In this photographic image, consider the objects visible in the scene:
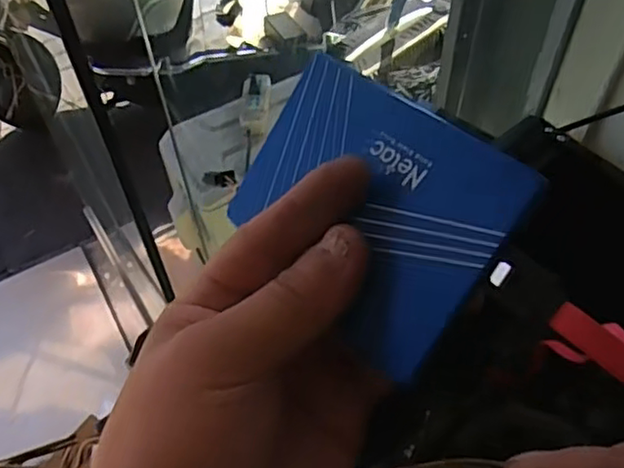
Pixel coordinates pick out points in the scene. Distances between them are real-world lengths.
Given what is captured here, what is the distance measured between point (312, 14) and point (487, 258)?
168.5cm

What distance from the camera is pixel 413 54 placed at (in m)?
1.281

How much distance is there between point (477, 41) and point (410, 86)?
1.088ft

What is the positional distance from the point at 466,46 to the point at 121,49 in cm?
111.0

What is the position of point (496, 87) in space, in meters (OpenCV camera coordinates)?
(0.245, -0.194, 0.839)

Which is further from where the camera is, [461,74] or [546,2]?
[461,74]

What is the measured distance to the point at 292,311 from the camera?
0.586 ft

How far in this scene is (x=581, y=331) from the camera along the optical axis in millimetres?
156

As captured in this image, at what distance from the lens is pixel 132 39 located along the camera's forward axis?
1694 millimetres

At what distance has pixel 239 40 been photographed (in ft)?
5.459

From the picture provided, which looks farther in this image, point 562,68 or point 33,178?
point 33,178

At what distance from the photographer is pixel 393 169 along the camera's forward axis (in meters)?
0.189

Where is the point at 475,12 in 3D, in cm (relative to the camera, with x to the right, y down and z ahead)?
(22.0, -29.9, 85.1)

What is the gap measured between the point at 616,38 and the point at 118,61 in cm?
133.3

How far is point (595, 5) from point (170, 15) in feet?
3.773

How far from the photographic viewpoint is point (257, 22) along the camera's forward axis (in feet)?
5.514

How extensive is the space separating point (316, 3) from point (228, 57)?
0.278 meters

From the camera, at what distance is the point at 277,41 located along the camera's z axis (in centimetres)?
166.7

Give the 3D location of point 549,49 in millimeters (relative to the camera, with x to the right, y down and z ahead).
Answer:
(292, -227, 775)

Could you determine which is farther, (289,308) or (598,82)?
(598,82)

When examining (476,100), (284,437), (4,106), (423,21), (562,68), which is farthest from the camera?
(4,106)

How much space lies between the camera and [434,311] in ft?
0.569

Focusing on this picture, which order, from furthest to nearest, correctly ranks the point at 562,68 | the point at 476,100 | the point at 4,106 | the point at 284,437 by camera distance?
1. the point at 4,106
2. the point at 476,100
3. the point at 562,68
4. the point at 284,437
